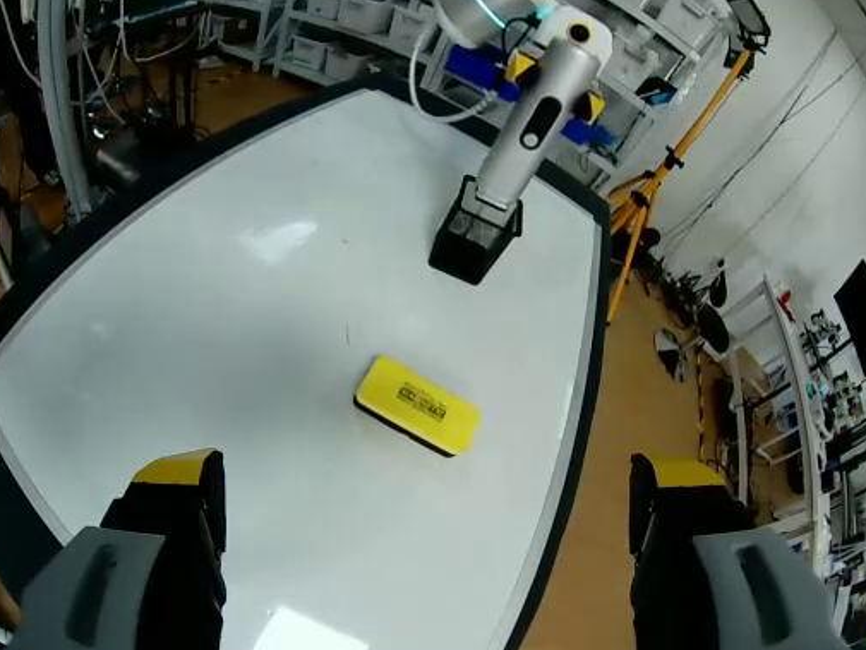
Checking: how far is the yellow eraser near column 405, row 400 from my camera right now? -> approximately 30.6 centimetres
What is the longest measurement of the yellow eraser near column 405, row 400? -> approximately 10.8 centimetres
